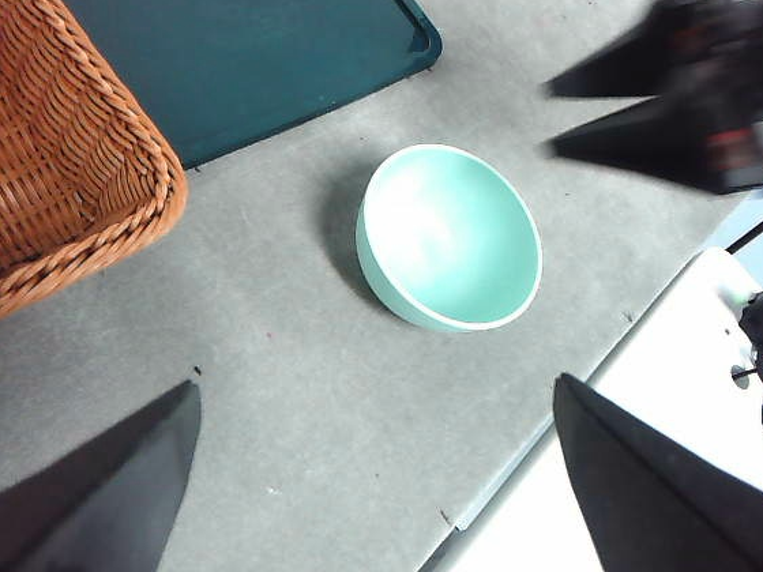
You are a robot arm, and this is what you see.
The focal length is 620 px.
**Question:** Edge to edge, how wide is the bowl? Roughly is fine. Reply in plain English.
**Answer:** The true width of the bowl is 12 centimeters.

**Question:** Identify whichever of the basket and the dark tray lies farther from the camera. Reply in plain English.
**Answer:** Between the basket and the dark tray, the greater distance from the camera belongs to the dark tray.

